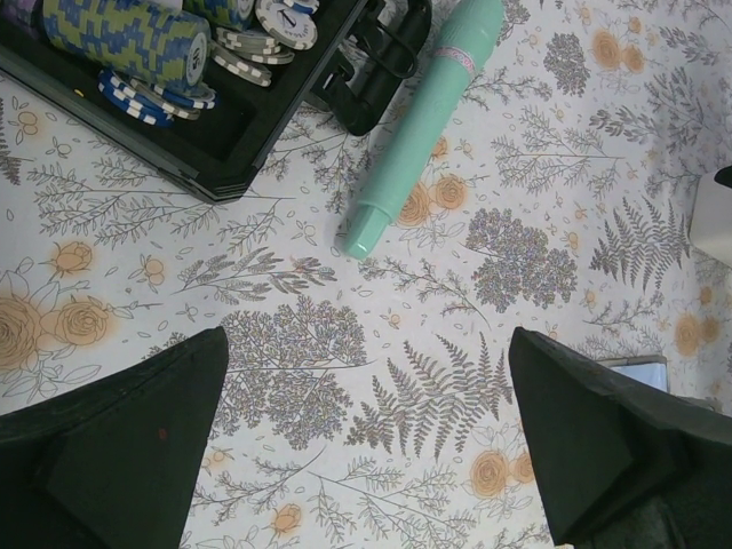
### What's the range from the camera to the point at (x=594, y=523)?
I'd say 9.2 centimeters.

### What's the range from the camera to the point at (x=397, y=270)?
I'd say 38.3 centimeters.

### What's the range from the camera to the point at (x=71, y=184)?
I'd say 29.7 centimeters.

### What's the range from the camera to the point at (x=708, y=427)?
I'd say 7.3 centimeters.

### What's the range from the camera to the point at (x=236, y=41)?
I'd say 27.9 centimeters.

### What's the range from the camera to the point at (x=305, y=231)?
I'd say 35.5 centimeters.

